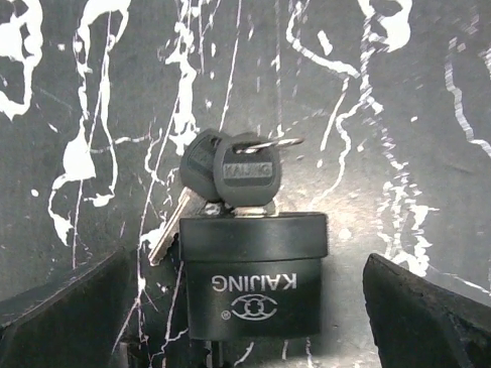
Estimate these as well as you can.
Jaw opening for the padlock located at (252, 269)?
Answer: 5.1 cm
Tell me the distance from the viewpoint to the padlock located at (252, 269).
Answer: 14.5 cm
